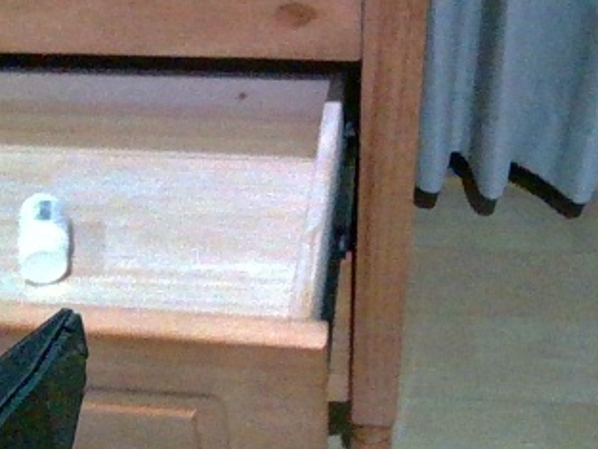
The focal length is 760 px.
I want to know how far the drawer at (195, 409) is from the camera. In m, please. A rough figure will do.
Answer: 0.31 metres.
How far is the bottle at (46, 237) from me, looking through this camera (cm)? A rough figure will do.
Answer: 41 centimetres.
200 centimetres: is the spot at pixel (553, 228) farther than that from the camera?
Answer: No.
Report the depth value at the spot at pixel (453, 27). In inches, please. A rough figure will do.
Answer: 36 inches.
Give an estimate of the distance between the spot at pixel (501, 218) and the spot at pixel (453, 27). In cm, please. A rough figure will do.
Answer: 29 centimetres.
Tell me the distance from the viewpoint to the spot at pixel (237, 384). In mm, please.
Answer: 302 millimetres.
